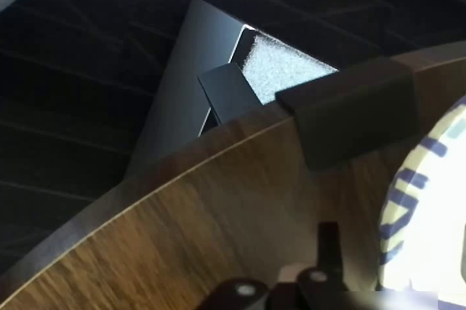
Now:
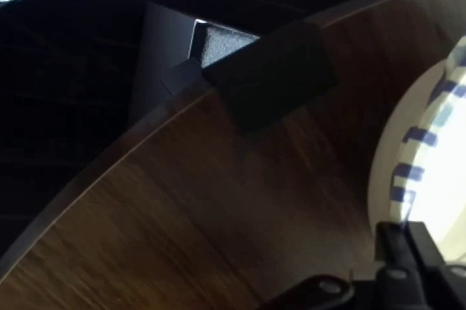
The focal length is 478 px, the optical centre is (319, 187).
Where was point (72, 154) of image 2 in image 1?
[89, 133]
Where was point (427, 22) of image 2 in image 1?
out of view
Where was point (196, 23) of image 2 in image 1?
[244, 28]
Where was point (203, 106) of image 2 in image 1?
[274, 134]
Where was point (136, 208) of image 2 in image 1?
[181, 231]
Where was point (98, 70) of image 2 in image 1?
[132, 54]
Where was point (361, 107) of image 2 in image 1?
hidden
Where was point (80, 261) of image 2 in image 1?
[109, 279]
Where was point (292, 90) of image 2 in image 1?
[369, 131]
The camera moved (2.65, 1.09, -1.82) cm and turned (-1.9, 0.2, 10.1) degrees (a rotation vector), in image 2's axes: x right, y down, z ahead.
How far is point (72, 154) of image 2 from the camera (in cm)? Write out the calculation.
Match in image 1: (89, 133)
Lens distortion: small
Corrected for the turn = (89, 133) rotated by (1.9, -0.2, -10.1) degrees = (79, 158)
Parallax in x = 79 - 72 = 7 px, too small to triangulate
Depth by eye: about 112.0 cm
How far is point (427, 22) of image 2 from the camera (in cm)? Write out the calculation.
Match in image 1: out of view, so can't triangulate
Depth by eye: about 22.8 cm
